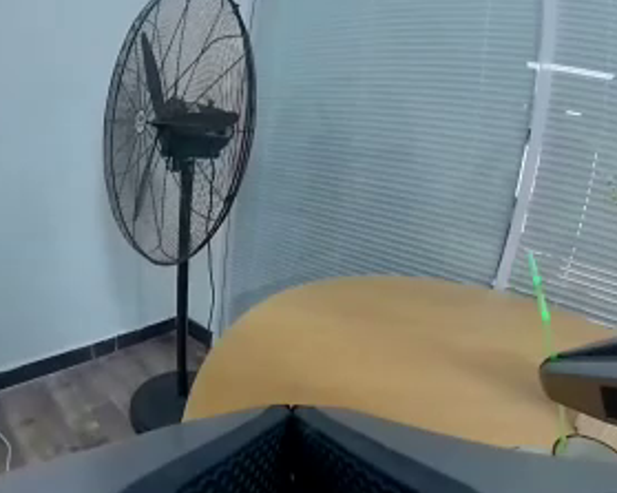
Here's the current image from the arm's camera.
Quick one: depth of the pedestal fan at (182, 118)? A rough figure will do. 33 inches
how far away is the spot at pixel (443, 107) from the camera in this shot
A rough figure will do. 38 inches
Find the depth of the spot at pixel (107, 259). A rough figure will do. 54 inches
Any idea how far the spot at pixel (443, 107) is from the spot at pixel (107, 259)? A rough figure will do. 58 inches
